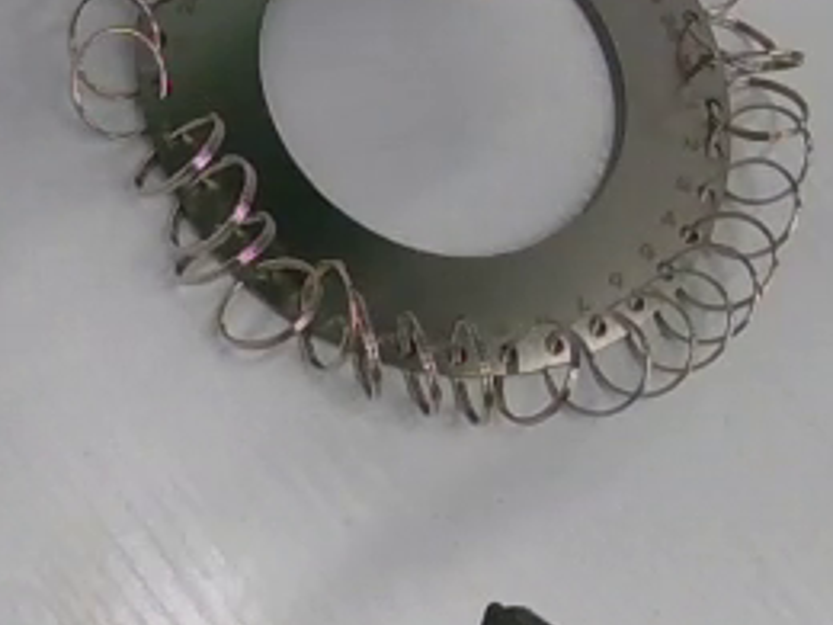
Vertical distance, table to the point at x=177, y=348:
0.0 cm
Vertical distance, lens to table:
24.0 cm
